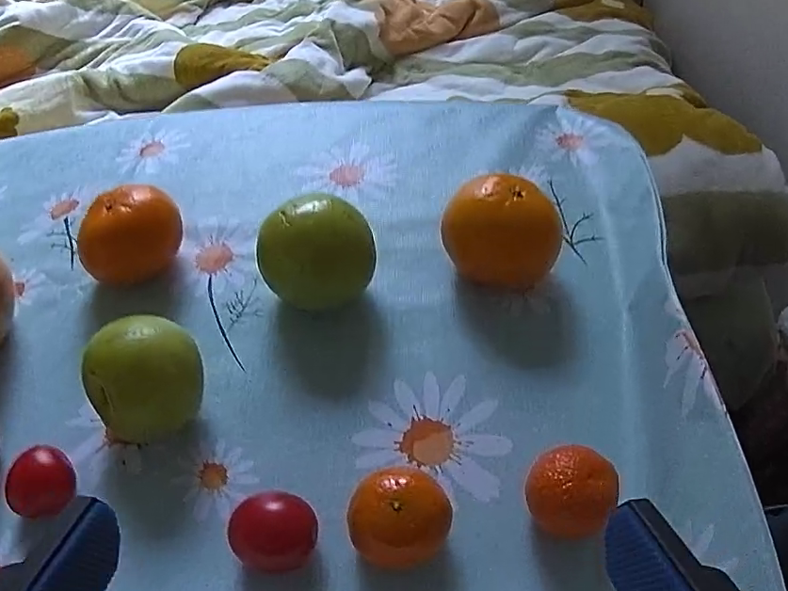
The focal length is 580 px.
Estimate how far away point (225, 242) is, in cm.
31.4
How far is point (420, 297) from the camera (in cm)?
28.3
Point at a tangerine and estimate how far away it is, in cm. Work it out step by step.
Location: (499, 227)
Opposite edges: (442, 221), (562, 239)
Span in the image = √((562 − 442)² + (239 − 221)²) = 121 px
Real span ≈ 5.7 cm
Distance = focal length × real span / span in the image = 580 × 5.7 / 121 = 27.3 cm
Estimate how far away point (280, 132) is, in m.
0.376
